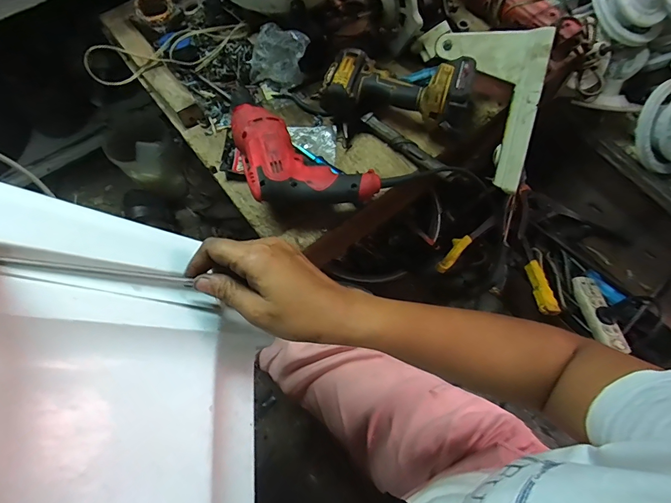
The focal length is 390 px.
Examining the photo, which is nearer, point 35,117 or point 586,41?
point 586,41

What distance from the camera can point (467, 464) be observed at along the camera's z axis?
1.575 ft

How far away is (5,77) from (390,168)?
94.3cm

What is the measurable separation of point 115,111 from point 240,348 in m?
0.870

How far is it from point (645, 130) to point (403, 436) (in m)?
0.681

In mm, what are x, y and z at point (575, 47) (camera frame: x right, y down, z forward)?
(397, -339, 647)

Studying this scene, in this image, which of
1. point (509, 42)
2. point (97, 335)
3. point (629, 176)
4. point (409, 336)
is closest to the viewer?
point (97, 335)

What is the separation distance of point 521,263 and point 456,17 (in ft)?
1.563

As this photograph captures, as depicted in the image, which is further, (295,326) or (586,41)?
(586,41)

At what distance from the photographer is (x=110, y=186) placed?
1.019 meters

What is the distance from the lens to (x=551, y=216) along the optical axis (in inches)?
31.22

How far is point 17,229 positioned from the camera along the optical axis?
253 mm

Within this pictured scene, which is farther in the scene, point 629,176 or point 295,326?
point 629,176

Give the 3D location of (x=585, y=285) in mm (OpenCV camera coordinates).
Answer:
(473, 65, 741)

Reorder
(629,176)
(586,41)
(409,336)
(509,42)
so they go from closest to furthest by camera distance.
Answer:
1. (409,336)
2. (509,42)
3. (586,41)
4. (629,176)

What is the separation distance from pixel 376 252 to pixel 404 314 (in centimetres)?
52.1

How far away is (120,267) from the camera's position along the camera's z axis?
29.2 centimetres

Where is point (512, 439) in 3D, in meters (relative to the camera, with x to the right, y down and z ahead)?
(0.226, 0.240, 0.499)

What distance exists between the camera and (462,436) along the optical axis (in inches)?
19.80

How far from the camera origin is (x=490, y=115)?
0.650 metres

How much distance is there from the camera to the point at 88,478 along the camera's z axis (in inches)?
9.50

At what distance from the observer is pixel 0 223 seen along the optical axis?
247 millimetres

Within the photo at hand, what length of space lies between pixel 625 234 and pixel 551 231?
140 mm
